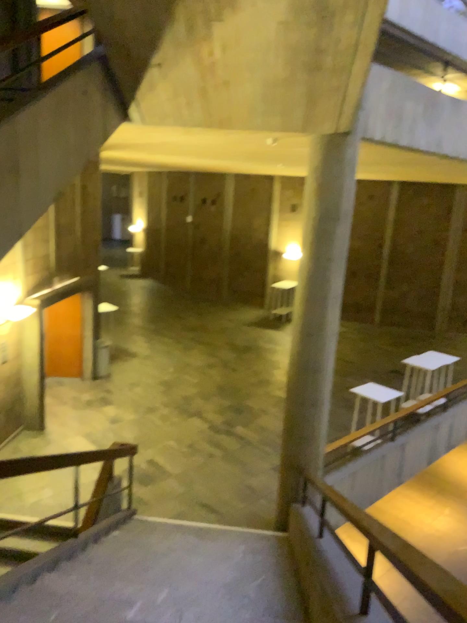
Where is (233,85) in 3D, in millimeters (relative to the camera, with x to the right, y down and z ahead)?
(9, -2029, 4824)

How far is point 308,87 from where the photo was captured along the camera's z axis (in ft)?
15.4

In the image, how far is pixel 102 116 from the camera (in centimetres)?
475

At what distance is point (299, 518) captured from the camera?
4.41 meters

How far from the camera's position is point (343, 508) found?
8.59ft

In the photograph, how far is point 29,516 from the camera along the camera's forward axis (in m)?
3.79

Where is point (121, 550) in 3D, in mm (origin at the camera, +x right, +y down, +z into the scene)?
(-926, 2046, 4352)

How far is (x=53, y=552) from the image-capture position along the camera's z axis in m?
3.88

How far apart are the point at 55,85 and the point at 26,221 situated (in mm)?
1122

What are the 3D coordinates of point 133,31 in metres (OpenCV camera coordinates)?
(-0.80, -2.21, 4.22)

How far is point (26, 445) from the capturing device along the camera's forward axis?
165 inches

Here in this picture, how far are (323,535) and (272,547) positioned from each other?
1.52 m

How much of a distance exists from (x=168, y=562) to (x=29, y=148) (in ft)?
11.0

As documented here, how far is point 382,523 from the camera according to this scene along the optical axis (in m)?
2.10

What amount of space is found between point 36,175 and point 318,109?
2673mm

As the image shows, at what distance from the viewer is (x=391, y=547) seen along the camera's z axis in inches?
71.6
